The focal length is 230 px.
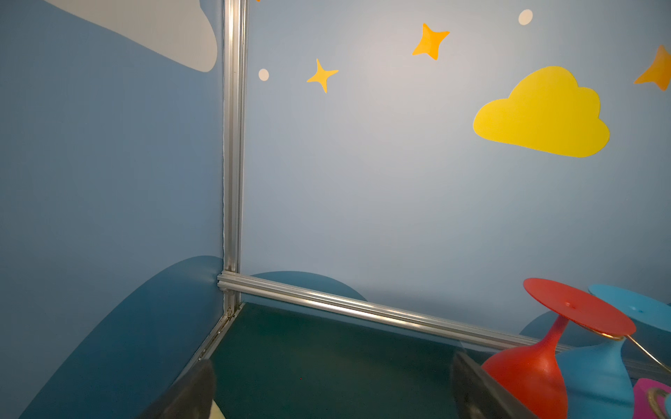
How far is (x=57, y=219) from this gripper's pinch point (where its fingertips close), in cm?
33.1

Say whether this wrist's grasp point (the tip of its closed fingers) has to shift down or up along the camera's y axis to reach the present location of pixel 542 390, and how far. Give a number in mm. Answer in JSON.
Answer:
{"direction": "down", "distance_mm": 82}

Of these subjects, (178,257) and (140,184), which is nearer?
(140,184)

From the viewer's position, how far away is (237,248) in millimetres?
583

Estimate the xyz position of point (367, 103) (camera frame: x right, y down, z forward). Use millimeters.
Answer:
(73, -235, 459)

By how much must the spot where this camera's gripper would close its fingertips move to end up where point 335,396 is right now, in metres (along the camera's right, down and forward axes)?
(0.011, 0.239, 0.356)

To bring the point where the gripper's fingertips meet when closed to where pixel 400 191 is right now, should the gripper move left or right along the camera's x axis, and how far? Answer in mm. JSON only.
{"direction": "right", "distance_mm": 152}

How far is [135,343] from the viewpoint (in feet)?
1.20

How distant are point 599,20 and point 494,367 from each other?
55.0cm

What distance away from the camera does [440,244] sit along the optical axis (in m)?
0.54

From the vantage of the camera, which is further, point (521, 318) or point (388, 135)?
point (521, 318)

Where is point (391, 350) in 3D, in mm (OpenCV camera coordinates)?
(148, 263, 568)

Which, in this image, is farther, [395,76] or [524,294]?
[524,294]

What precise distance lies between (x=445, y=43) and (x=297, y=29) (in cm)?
26.7

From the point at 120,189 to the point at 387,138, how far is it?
0.44 metres

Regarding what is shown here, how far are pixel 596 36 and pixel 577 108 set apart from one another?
0.10 meters

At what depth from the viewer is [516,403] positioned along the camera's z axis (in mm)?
68

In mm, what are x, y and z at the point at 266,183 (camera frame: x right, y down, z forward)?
(-143, -104, 529)

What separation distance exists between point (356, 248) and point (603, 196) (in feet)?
1.68

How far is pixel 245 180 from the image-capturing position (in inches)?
20.95

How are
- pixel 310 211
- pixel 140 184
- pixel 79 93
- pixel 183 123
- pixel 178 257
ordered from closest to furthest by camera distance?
1. pixel 79 93
2. pixel 140 184
3. pixel 183 123
4. pixel 178 257
5. pixel 310 211

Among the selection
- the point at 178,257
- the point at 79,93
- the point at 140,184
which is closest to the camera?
the point at 79,93

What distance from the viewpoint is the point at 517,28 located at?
0.40 m

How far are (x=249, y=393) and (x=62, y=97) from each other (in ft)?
1.50

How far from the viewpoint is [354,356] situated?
53.2 cm

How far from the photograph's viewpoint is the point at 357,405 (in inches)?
17.39

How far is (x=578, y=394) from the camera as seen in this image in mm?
252
